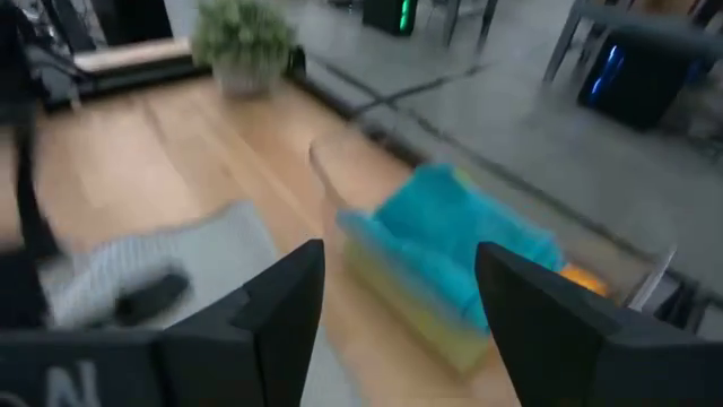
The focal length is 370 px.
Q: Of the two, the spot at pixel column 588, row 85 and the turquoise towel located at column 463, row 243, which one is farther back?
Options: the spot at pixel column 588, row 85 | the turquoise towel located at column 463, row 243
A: the spot at pixel column 588, row 85
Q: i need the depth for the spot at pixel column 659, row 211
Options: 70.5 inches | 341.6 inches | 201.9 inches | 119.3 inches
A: 70.5 inches
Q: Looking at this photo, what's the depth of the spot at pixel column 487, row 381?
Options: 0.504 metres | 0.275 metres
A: 0.275 metres
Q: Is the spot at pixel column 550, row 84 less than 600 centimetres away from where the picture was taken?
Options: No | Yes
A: Yes
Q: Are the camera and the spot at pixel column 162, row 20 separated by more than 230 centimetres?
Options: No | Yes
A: No
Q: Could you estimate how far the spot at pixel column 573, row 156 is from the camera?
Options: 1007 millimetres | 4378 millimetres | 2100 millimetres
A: 2100 millimetres
